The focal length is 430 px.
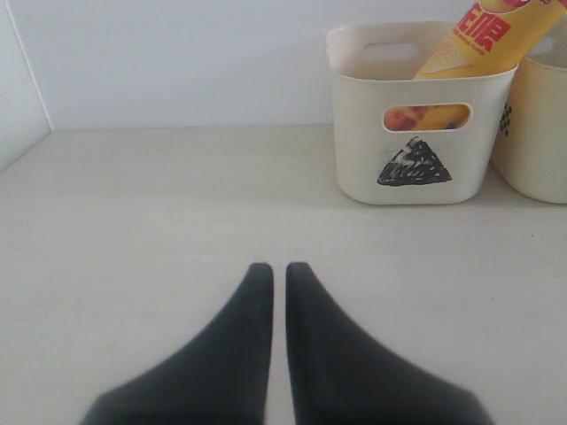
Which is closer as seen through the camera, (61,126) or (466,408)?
(466,408)

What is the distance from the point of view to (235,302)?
9.2 cm

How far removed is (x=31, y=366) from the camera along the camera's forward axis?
0.33m

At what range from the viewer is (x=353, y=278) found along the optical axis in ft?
1.28

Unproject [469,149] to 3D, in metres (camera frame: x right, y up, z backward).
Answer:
(0.187, 0.044, -0.439)

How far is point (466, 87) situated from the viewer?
1.283ft

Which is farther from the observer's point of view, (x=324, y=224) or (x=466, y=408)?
(x=324, y=224)

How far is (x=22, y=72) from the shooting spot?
0.65 metres

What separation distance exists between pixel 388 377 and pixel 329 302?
0.03 meters

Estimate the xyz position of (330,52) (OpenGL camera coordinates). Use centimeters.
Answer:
(5.5, 16.0, -49.9)

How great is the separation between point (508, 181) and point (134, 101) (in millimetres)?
539

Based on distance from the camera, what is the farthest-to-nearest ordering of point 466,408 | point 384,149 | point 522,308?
1. point 384,149
2. point 522,308
3. point 466,408

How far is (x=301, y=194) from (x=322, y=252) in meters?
0.11

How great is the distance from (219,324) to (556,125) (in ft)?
1.44

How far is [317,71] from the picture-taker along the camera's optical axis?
0.64 m

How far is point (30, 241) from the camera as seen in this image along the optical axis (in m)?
0.47

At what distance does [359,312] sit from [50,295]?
27.4 centimetres

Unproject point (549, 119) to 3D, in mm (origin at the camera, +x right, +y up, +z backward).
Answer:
(254, 70, -419)

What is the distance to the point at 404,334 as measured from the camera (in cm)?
33.7

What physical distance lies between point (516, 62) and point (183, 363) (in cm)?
43.2

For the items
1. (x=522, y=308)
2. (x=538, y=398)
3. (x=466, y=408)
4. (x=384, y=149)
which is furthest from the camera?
(x=384, y=149)

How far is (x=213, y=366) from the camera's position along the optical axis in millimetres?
66

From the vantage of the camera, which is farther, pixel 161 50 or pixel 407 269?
pixel 161 50
